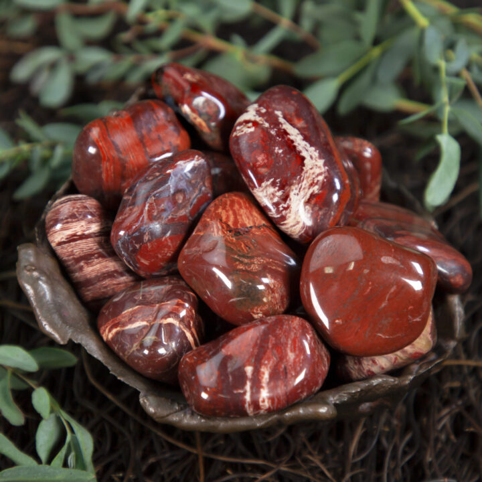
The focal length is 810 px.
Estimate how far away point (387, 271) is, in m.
0.145
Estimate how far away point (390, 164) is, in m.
0.214
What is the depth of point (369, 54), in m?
0.197
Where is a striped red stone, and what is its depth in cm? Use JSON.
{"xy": [255, 368], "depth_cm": 14.1}
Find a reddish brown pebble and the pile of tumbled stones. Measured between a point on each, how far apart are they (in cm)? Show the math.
Reddish brown pebble: pixel (292, 163), depth ≈ 15.4 cm
Pile of tumbled stones: pixel (244, 247), depth ≈ 15.0 cm
Gap in the image plane ≈ 1.8 cm
Depth gap = 15.4 - 15.0 = 0.4 cm
Total distance = √(gap in the image plane² + depth gap²) = √(1.8² + 0.4²) = 1.8 cm
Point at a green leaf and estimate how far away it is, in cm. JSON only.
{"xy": [443, 172], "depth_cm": 16.3}
